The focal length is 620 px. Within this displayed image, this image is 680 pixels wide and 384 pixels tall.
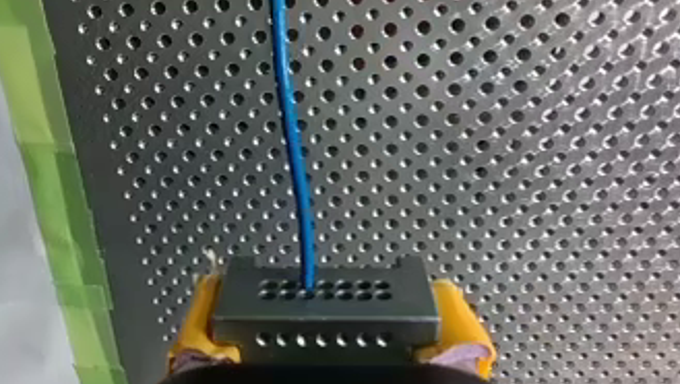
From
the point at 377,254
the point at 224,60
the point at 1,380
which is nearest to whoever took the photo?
the point at 224,60

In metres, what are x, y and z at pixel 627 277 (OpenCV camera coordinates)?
(0.214, 0.064, 0.472)

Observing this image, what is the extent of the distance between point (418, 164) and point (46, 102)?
255mm

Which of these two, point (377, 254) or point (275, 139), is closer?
point (275, 139)

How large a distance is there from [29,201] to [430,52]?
0.310 meters

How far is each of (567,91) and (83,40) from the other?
1.009 feet

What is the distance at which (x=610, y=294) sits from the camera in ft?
1.571

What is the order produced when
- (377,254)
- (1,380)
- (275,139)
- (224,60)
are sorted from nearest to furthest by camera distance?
(224,60) → (275,139) → (377,254) → (1,380)

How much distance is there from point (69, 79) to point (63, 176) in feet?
0.252

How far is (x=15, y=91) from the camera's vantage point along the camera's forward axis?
414mm

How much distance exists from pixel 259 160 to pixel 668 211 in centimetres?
28.6

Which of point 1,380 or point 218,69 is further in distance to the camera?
point 1,380

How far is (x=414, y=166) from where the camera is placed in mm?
431

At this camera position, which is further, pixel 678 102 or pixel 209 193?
pixel 209 193

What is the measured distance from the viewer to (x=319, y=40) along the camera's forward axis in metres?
0.389

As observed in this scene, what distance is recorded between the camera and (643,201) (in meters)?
0.438

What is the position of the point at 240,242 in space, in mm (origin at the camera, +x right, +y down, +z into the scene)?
(-75, 38, 468)

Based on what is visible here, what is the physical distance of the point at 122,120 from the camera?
42.1cm

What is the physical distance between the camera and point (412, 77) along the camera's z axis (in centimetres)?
40.2

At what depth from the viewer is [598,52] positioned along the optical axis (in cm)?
39.0

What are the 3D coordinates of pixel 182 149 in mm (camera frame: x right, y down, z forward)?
(-109, -29, 430)

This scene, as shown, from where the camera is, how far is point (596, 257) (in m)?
0.463

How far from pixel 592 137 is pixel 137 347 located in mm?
397
